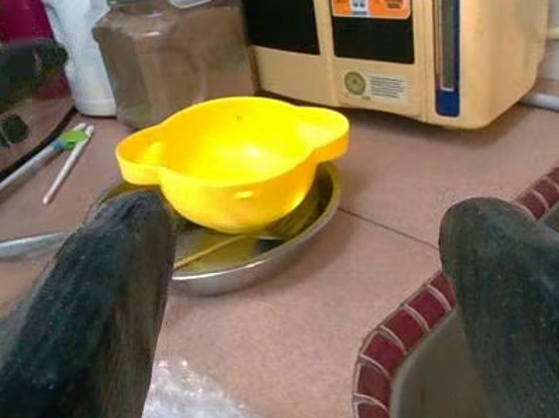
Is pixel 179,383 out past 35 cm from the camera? no
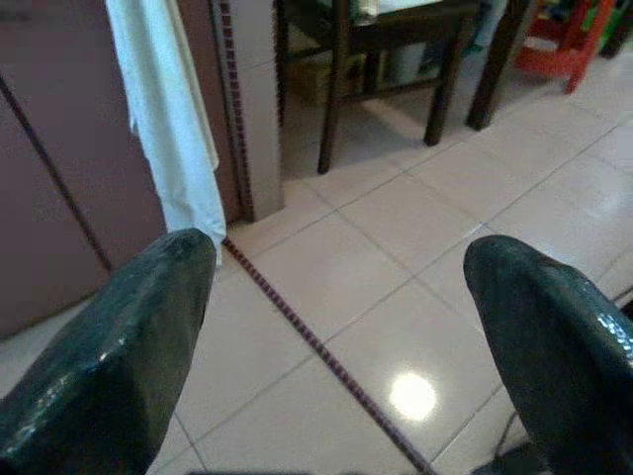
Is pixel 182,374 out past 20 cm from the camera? no
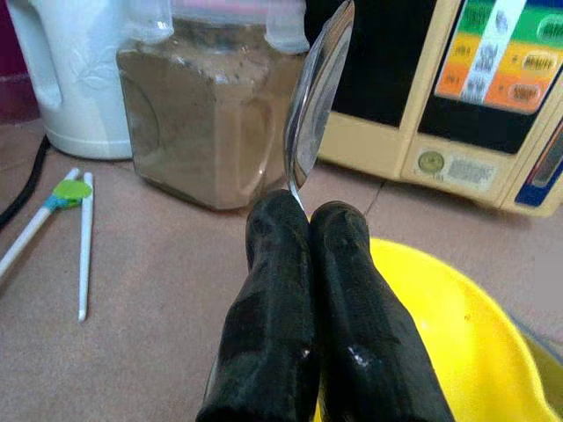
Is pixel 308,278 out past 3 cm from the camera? yes
